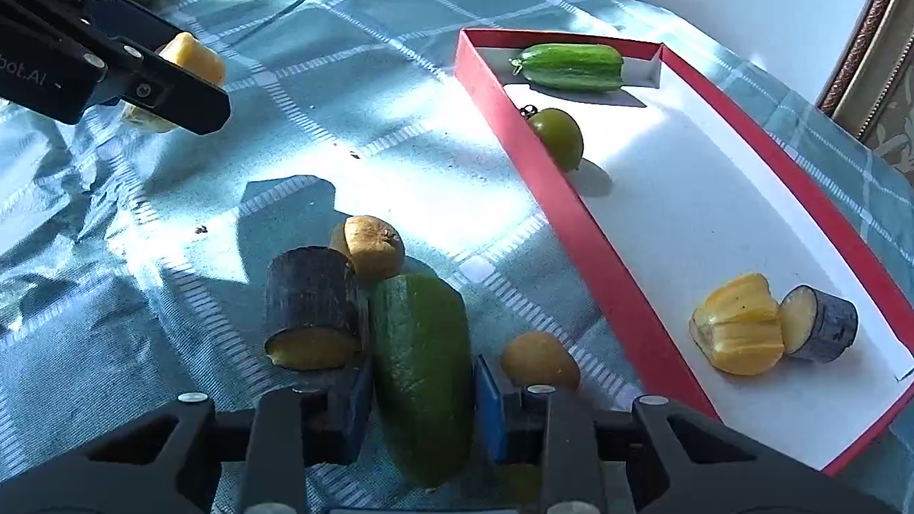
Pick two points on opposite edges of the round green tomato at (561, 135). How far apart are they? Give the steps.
Actual size ≈ 3.4 cm
Edges: (543, 109), (580, 163)
Size in pixels = √((580 - 543)² + (163 - 109)²) = 65 px
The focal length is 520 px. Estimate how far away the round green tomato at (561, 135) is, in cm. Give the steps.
Depth = focal length × actual size / size in pixels = 520 × 3.4 / 65 = 27.2 cm
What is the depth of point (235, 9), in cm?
37.5
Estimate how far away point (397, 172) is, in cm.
26.4
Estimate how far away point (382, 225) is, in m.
0.205
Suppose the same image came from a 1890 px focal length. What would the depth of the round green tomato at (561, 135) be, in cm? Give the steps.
Depth = focal length × actual size / size in pixels = 1890 × 3.4 / 65 = 98.9 cm
